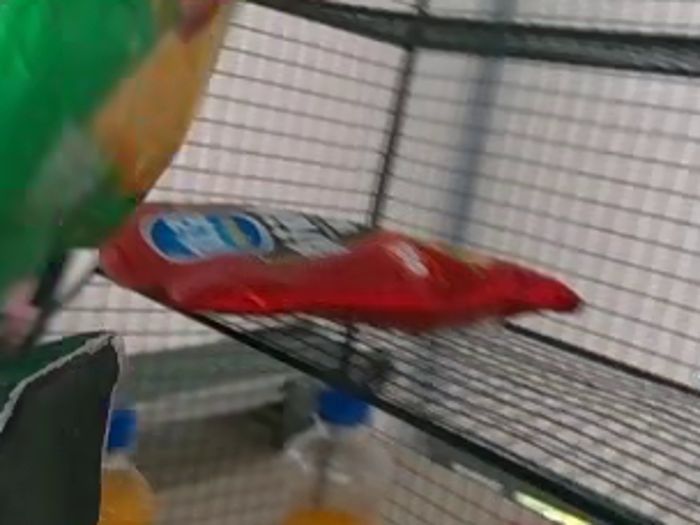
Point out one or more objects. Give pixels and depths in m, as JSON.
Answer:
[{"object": "red bag", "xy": [332, 256], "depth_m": 0.386}]

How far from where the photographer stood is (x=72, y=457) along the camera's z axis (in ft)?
0.28

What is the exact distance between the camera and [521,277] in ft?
1.40

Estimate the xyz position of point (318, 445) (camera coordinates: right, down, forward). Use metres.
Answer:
(-0.015, 0.091, 0.453)

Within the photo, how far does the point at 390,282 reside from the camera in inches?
15.13

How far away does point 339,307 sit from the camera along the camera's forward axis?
0.37 metres

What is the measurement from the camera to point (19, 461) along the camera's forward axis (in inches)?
2.90

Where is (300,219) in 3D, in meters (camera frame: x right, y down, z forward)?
(-0.022, -0.019, 0.419)

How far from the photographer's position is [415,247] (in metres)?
0.40

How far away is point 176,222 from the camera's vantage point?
396mm

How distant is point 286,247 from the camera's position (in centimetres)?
38.6
